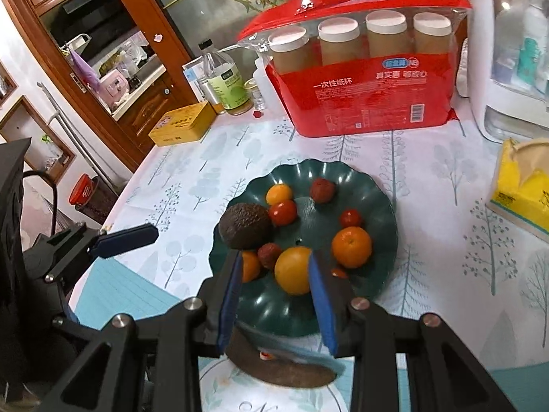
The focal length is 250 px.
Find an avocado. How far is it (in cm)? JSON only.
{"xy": [244, 225], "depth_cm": 29.0}
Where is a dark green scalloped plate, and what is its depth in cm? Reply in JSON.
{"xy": [266, 309], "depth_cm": 26.4}
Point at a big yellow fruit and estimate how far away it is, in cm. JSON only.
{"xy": [290, 268], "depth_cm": 24.2}
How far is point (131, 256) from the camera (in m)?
0.414
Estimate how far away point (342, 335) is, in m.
0.068
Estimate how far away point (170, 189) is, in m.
0.489
